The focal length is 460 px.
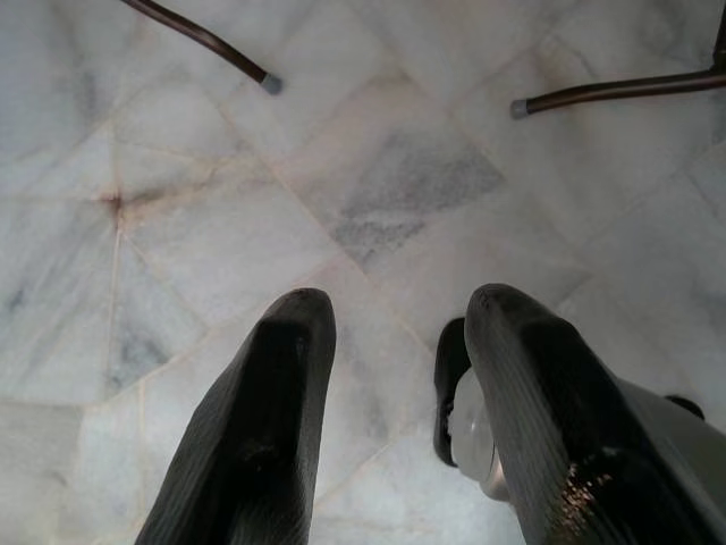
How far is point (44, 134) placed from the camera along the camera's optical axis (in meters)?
0.806

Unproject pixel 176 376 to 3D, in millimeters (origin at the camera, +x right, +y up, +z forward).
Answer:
(-288, -164, 703)

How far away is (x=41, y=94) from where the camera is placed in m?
0.826

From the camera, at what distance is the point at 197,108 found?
761 millimetres

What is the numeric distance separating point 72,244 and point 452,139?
637 mm

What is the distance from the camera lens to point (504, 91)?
713 mm

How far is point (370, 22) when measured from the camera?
29.51 inches

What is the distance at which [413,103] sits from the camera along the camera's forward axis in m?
0.721

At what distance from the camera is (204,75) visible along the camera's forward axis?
2.520ft

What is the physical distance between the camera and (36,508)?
703mm

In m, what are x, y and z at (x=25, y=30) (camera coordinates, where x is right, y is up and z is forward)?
(-0.629, 0.445, 0.858)

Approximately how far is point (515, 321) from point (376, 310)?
60.5cm

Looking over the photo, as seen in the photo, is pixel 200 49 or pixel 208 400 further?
pixel 200 49

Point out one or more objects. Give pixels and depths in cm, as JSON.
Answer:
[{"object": "floor", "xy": [170, 170], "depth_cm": 75.0}]

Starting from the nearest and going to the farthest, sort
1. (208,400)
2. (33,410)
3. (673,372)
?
(208,400) < (673,372) < (33,410)

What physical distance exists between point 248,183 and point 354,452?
0.439 meters

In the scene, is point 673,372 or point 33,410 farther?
point 33,410

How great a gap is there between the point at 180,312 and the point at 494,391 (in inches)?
27.63
